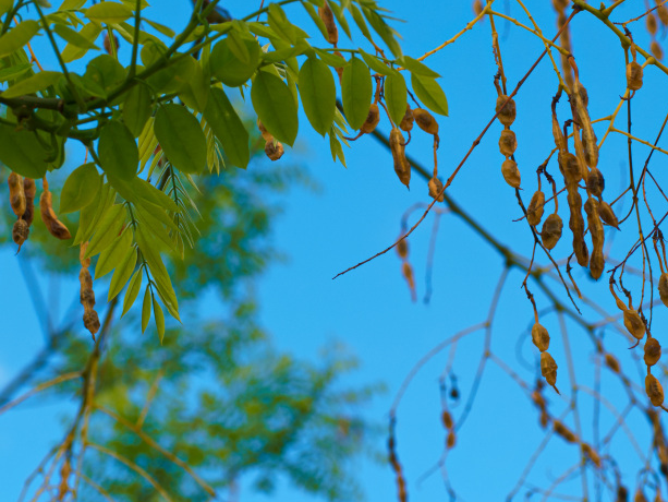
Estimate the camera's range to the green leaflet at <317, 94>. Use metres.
0.578 m

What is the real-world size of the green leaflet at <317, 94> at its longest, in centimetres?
3.7 cm

